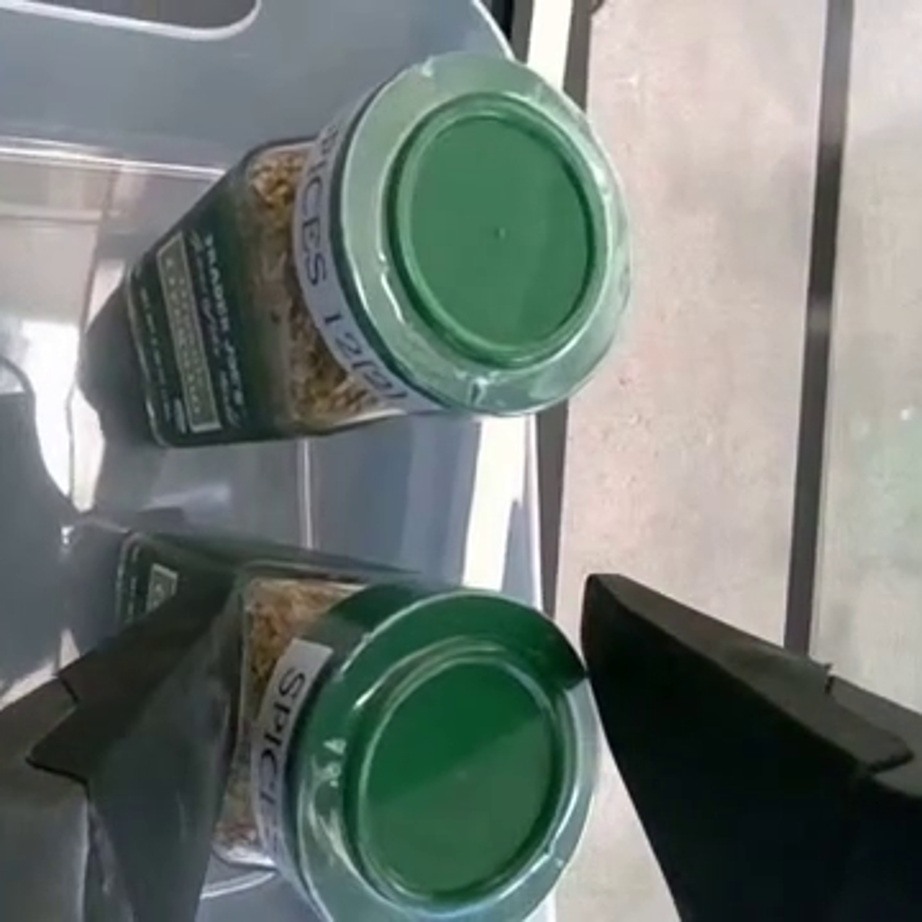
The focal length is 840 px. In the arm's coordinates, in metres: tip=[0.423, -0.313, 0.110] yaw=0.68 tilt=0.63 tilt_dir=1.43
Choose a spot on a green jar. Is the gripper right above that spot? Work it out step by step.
Green jar: at (395, 744)
Going straight down, the gripper lands at: (423, 614)
Error right in the picture ≈ -0.014 m
Error up in the picture ≈ -0.012 m
Picture right, in the arm's axes = (cos(yaw), sin(yaw)) = (cos(0.68), sin(0.68)) = (0.778, 0.629)
Picture up, in the arm's axes = (-sin(yaw), cos(yaw)) = (-0.629, 0.778)
Move = error right × picture right + error up × picture up = -0.014 × (0.778, 0.629) + (-0.012) × (-0.629, 0.778) = (-0.003, -0.018) m
New position = tip + move = (0.423, -0.313) + (-0.003, -0.018) = (0.420, -0.331) m
Distance to move = √((-0.003)² + (-0.018)²) = 0.018 m
Lined up (within 0.02 m)? 0.018 < 0.02, so yes
